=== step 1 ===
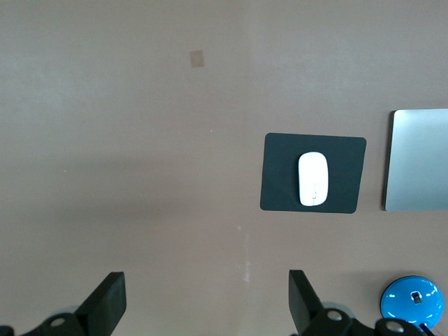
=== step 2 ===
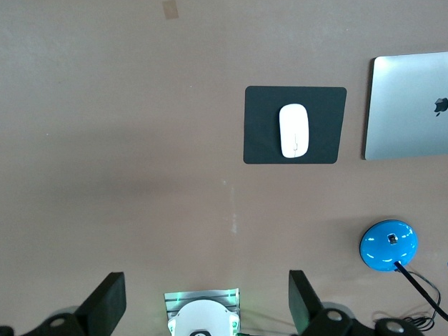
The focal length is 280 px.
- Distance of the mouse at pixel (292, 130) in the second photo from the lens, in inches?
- About 22.0 inches.
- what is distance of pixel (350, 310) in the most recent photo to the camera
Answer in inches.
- About 29.6 inches.
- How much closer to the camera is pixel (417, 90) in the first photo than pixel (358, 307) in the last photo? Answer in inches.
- 8.4 inches.
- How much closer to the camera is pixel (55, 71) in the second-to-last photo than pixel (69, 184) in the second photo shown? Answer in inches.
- 3.1 inches.
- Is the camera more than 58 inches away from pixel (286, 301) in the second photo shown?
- No.
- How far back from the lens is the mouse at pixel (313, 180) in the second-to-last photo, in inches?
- About 21.6 inches.
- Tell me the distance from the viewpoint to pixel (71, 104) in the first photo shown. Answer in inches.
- About 21.0 inches.
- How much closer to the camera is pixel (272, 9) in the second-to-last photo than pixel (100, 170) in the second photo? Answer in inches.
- 3.4 inches.
